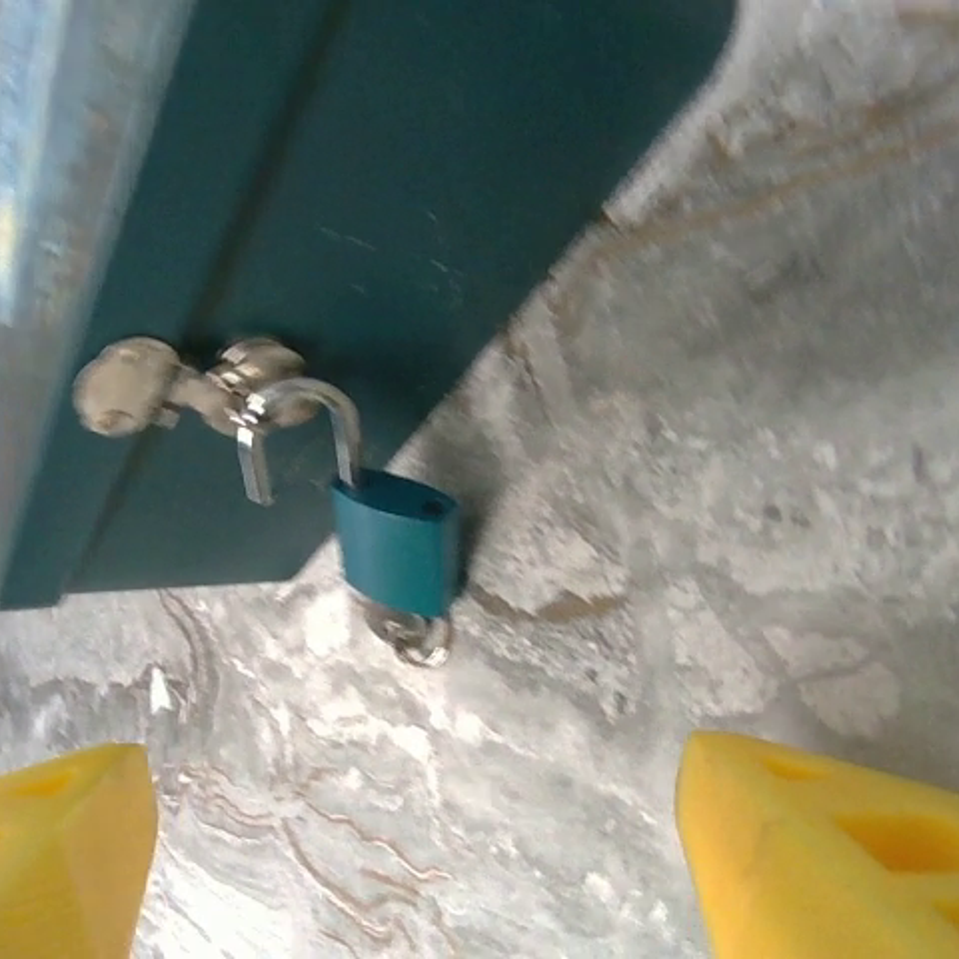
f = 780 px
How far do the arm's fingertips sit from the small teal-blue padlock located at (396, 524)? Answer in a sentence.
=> Right now, the small teal-blue padlock located at (396, 524) is 54 mm from the gripper tips.
